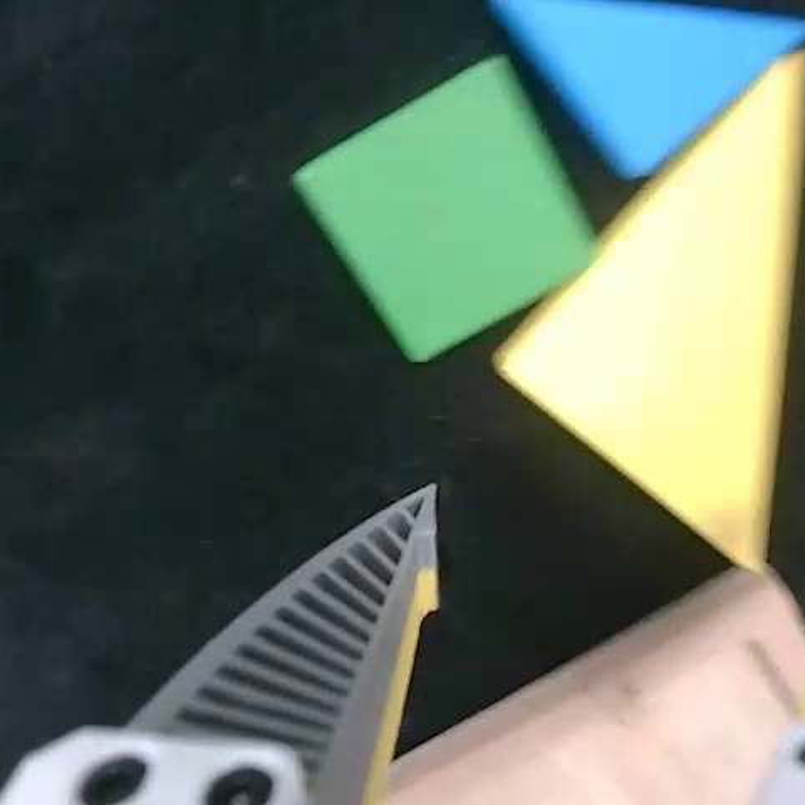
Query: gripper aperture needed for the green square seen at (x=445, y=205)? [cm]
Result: ~3.9 centimetres
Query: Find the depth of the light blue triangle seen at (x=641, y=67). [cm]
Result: ~12.3 centimetres
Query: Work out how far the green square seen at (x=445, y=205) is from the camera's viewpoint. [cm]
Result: ~12.1 centimetres
